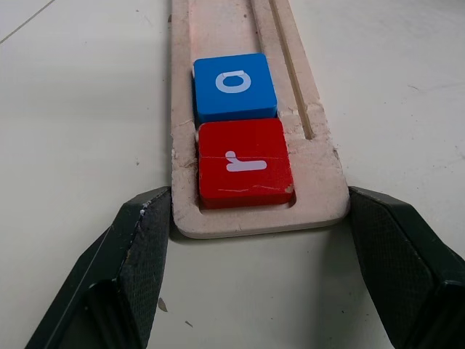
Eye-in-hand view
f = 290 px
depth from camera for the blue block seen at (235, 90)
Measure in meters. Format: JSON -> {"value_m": 0.107}
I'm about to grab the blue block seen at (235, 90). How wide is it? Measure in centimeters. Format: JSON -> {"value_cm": 2.9}
